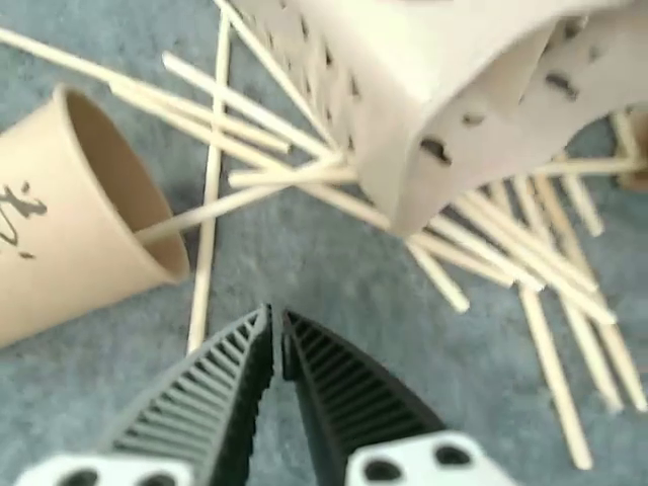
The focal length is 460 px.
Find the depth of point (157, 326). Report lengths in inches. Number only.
7.2

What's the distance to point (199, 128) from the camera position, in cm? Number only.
21.1

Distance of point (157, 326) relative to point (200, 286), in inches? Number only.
0.9

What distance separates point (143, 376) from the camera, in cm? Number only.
17.7

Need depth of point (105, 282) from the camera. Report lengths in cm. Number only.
13.9

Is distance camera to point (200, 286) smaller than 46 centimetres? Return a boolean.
true

